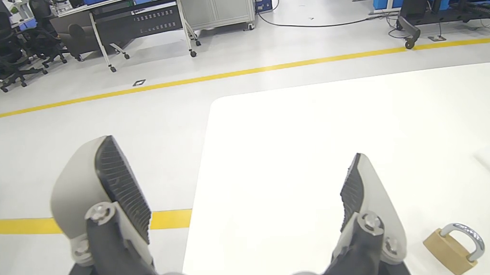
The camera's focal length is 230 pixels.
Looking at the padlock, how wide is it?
The padlock: about 0.045 m.

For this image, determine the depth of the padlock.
About 0.218 m from the camera.

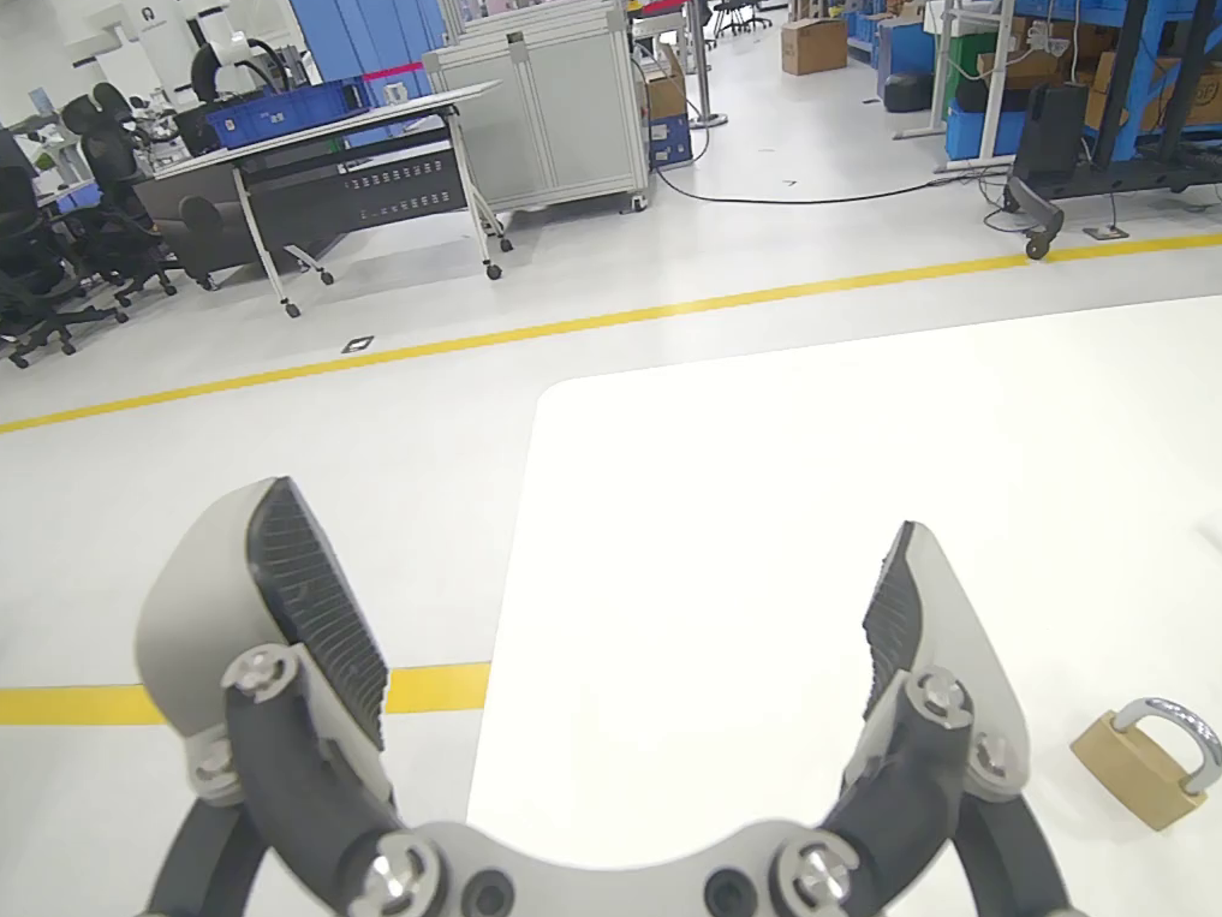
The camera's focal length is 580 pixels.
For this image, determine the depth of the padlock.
About 0.217 m from the camera.

